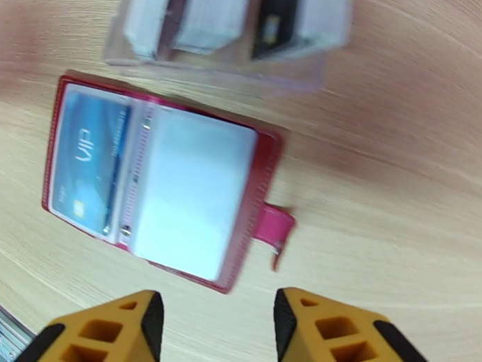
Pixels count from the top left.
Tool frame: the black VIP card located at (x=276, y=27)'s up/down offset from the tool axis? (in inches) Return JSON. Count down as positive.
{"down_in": -3.2}
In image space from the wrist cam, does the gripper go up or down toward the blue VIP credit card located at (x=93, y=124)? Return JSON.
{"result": "up"}
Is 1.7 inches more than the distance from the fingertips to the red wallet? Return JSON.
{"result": false}
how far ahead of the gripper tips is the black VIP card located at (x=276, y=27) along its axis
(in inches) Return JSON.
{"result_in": 2.1}
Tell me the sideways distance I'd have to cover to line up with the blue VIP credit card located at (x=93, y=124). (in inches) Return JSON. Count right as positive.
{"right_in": -3.1}
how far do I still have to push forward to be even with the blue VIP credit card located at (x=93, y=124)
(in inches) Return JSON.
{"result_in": 4.2}
